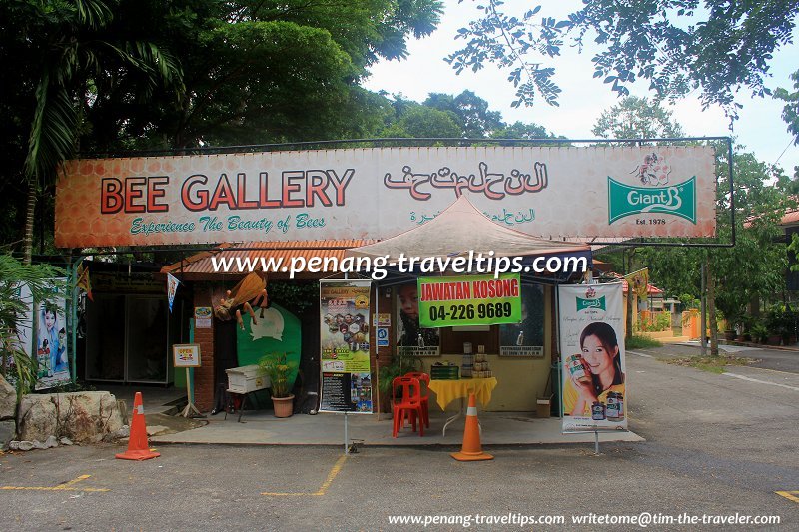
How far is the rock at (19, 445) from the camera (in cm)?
914.8
